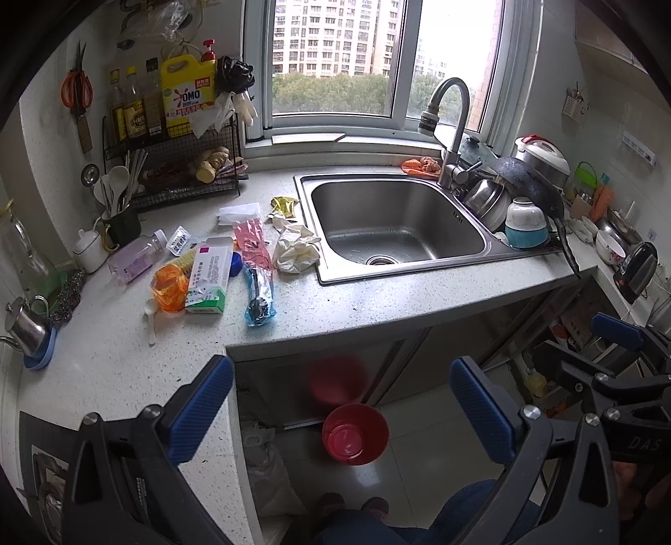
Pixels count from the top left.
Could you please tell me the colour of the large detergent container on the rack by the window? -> The detergent container is yellow.
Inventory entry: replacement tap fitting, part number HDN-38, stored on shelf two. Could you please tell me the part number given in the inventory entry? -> HDN-38
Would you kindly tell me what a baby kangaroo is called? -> A baby kangaroo is called a joey.
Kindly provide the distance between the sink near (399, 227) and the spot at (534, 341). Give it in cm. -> 92.7cm
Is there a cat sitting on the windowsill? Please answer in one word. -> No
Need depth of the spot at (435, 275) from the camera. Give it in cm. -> 44.8cm
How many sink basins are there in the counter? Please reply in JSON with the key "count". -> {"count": 1}
